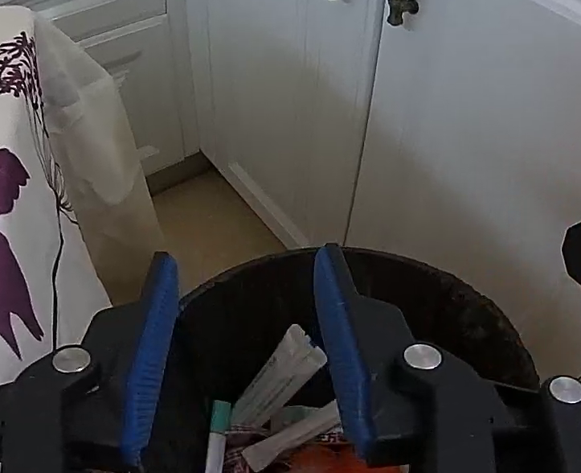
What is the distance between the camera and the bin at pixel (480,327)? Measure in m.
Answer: 0.353 meters
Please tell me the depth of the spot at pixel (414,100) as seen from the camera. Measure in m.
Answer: 0.433 meters
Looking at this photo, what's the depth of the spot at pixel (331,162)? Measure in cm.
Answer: 59.7 centimeters
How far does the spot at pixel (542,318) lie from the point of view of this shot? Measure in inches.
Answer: 16.6 inches
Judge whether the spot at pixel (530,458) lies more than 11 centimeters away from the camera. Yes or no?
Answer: no
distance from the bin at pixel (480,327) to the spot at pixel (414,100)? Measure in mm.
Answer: 212 millimeters
